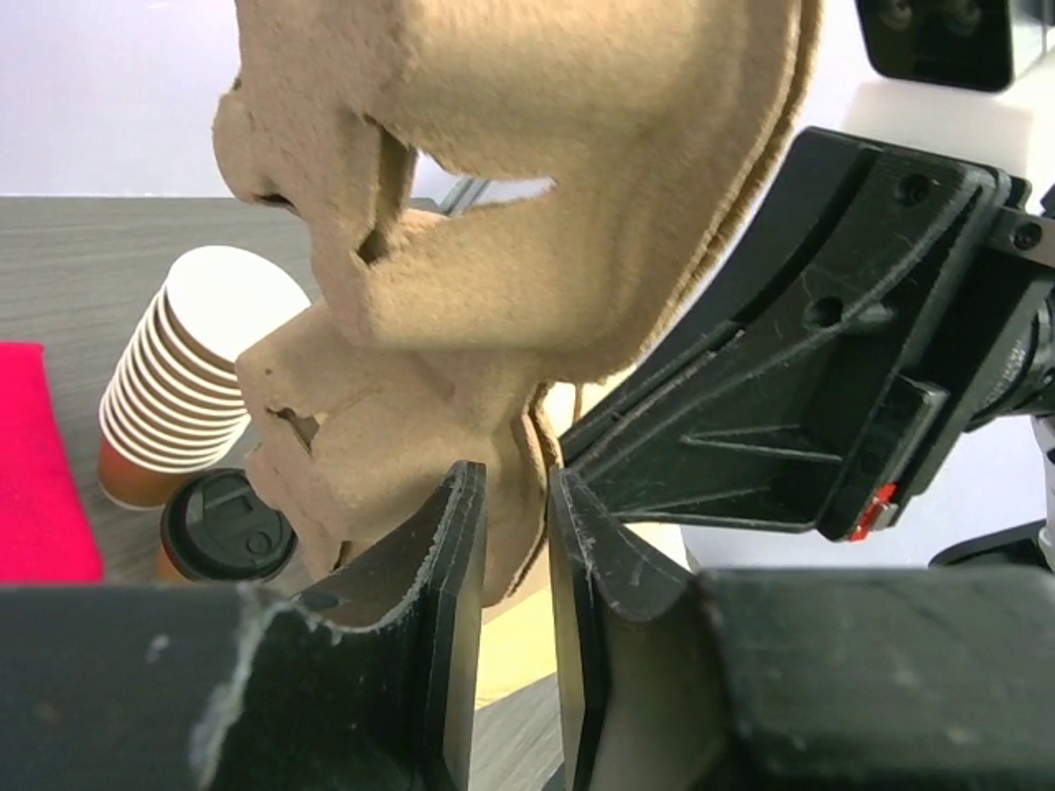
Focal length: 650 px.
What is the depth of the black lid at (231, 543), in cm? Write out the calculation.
Actual size ~ 8.2 cm
Endpoints: (180, 488), (264, 579)
Size in the image = sqrt((264 - 180)**2 + (579 - 488)**2) = 124 px
Distance from the camera = focal length * actual size / size in the image = 650 * 8.2 / 124 = 43.0 cm
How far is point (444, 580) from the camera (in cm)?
8.1
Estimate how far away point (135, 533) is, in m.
0.486
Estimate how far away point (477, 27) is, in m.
0.074
